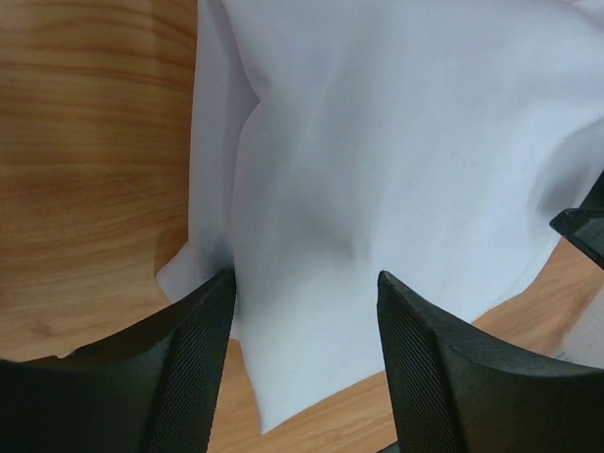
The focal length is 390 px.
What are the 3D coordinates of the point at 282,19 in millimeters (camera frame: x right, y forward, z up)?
(-5, 108, 58)

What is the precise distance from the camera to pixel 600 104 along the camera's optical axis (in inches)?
7.47

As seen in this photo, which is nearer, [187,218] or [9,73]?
[9,73]

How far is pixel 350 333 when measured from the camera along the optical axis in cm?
18.4

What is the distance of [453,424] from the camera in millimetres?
70

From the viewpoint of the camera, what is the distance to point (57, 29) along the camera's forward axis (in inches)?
3.87

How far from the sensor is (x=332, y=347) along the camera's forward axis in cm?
18.2

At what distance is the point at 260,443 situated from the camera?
0.260 m

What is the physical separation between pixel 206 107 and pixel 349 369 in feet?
0.484

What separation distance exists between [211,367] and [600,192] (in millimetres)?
271

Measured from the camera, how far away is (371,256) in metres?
0.166

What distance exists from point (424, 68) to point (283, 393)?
0.500 feet

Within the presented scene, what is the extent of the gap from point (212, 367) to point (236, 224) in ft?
0.153

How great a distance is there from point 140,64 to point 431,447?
0.411ft

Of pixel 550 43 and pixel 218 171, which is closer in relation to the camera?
pixel 218 171

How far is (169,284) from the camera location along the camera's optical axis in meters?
0.152

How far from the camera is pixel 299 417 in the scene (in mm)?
269

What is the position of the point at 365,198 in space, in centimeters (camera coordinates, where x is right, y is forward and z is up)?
(2.5, 15.0, 1.1)

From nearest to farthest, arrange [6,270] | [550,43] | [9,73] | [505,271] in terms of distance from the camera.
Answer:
1. [9,73]
2. [6,270]
3. [550,43]
4. [505,271]

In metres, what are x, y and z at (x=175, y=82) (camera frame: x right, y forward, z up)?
(-0.039, 0.119, 0.045)

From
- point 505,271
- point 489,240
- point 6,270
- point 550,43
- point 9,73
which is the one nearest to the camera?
point 9,73

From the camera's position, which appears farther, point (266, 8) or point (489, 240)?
point (489, 240)

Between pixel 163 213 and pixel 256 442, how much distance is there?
0.192 meters
